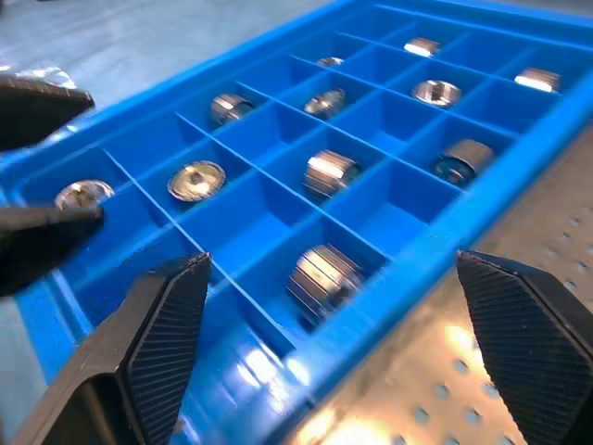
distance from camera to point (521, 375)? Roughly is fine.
74 mm
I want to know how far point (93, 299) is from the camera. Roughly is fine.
178 mm
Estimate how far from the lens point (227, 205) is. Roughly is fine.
215 mm
